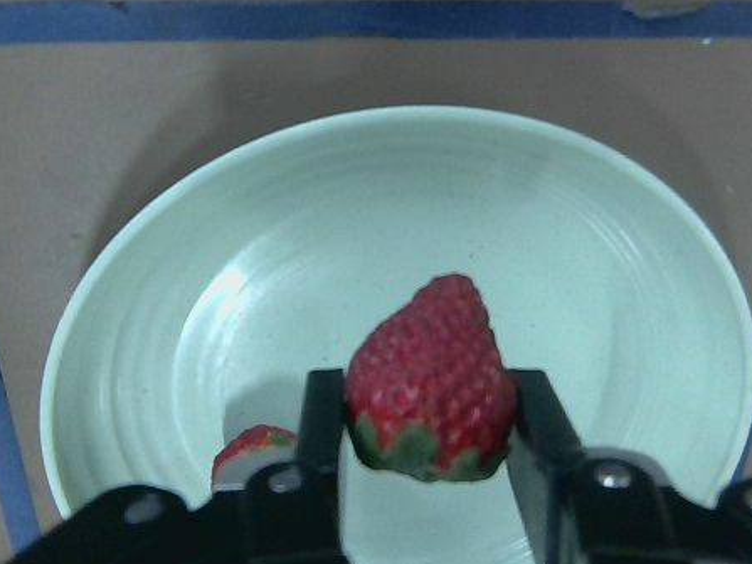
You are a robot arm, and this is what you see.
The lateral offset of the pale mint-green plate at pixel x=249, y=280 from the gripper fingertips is 0.046 metres left.
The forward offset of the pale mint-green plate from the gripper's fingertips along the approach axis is 0.053 metres.
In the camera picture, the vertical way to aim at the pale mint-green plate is up.
